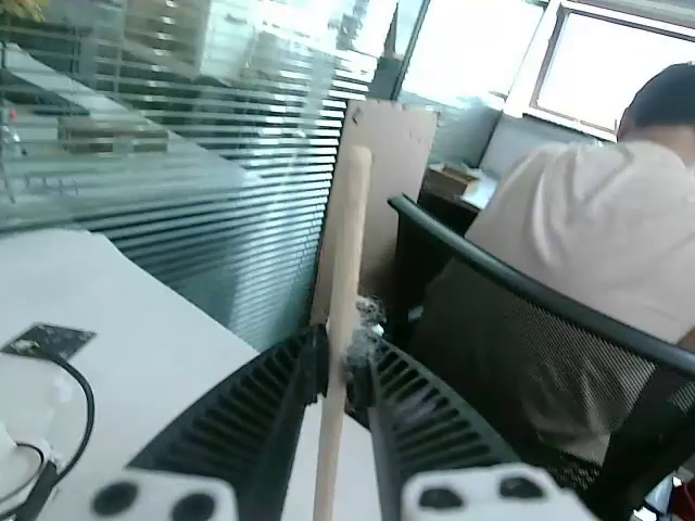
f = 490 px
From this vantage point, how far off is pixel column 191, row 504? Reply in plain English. Roughly 74 millimeters.
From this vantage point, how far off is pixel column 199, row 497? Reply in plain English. Roughly 75 millimeters.
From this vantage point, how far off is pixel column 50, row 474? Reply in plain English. Roughly 416 millimeters.
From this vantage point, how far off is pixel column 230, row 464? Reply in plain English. Roughly 86 millimeters.
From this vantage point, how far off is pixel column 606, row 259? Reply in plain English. Roughly 728 millimeters.
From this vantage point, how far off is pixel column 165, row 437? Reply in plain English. Roughly 88 millimeters.
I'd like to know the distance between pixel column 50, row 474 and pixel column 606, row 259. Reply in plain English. Just about 730 millimeters.
